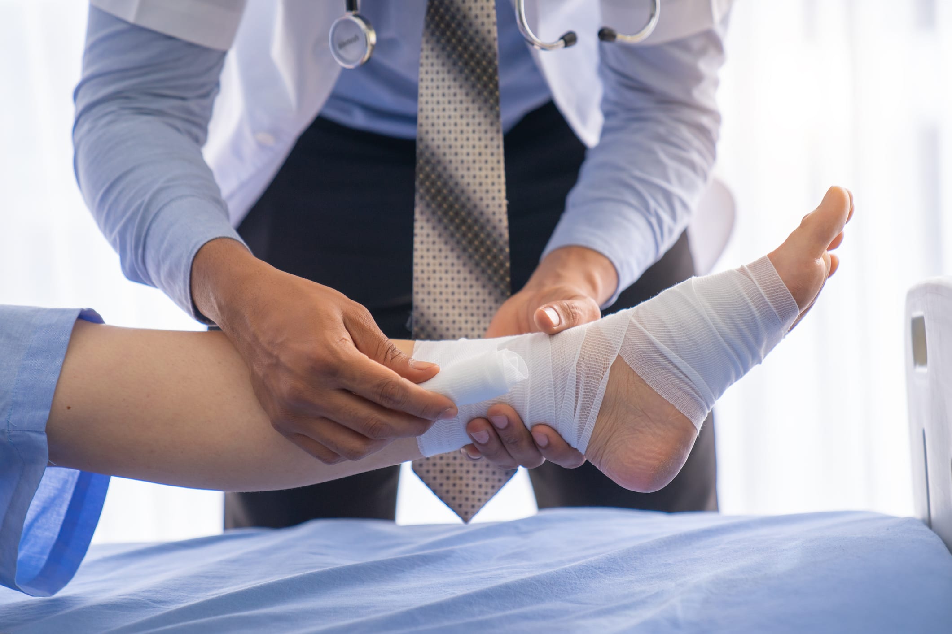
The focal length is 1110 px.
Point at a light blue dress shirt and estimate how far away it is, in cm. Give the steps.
Pixel: (378, 95)
Edges: (73, 138), (716, 138)
Apparent span = 716 - 73 = 643 px
True span: about 47.3 cm
Depth = focal length * true span / apparent span = 1110 * 47.3 / 643 = 81.7 cm
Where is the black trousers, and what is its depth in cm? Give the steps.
Pixel: (373, 267)
Edges: (293, 153), (678, 510)
Apparent span = sqrt((678 - 293)^2 + (510 - 153)^2) = 525 px
True span: about 42.5 cm
Depth = focal length * true span / apparent span = 1110 * 42.5 / 525 = 89.9 cm
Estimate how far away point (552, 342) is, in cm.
68.0
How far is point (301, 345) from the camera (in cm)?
61.3
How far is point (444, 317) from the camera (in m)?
0.78
